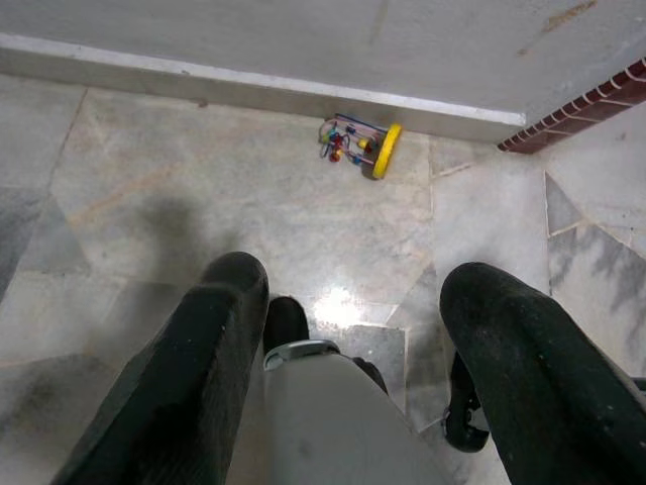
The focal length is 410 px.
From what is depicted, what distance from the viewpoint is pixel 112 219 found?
25.11 inches

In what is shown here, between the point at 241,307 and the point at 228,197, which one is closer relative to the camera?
the point at 241,307

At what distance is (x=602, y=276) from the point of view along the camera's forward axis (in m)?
0.716

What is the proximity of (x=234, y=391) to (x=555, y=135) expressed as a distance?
69.0 cm

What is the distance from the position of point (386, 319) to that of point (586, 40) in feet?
1.472

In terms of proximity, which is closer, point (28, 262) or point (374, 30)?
point (374, 30)

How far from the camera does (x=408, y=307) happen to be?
67.0 centimetres

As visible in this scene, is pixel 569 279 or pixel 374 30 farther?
pixel 569 279

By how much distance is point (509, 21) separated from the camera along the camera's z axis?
0.429 meters

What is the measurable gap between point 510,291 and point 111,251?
66.5cm

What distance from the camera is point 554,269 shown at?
706 mm

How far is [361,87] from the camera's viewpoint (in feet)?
1.937

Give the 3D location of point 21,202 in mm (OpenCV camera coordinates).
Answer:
(-471, -58, 627)

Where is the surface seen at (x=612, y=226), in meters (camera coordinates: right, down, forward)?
(0.504, -0.024, 0.725)

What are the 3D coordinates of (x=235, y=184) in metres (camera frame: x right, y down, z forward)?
(-0.147, -0.089, 0.657)

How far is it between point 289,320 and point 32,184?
0.450m

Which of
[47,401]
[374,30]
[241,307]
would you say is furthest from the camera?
[47,401]

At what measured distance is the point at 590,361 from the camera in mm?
62

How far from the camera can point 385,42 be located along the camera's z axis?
0.481 meters

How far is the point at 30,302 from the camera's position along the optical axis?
610 millimetres

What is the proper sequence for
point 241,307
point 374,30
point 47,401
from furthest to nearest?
point 47,401, point 374,30, point 241,307

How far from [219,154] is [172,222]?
5.21 inches

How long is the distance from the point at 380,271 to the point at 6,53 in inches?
24.88
